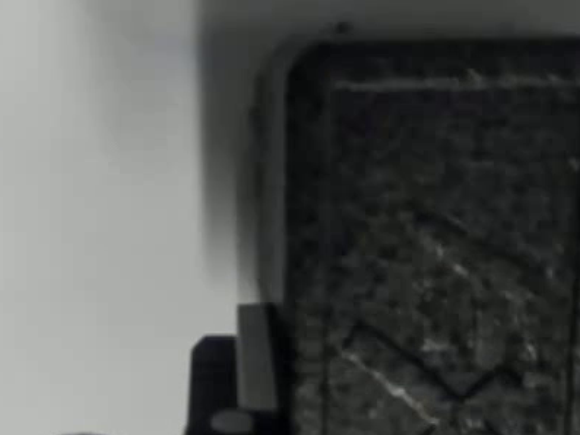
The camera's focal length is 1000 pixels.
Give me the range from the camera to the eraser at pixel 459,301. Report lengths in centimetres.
15.4 cm
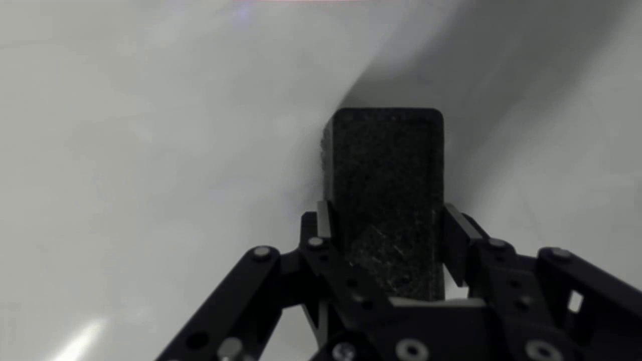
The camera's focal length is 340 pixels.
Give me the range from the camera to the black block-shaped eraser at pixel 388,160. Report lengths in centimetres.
15.3 cm
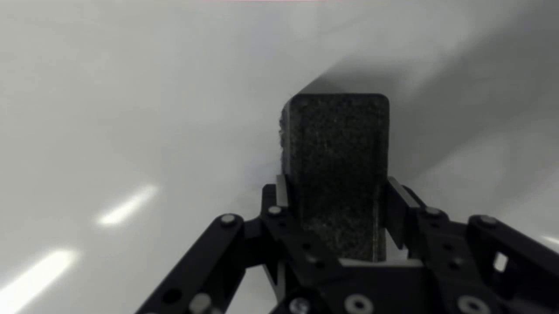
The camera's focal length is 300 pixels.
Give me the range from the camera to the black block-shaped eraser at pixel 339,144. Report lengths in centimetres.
15.2 cm
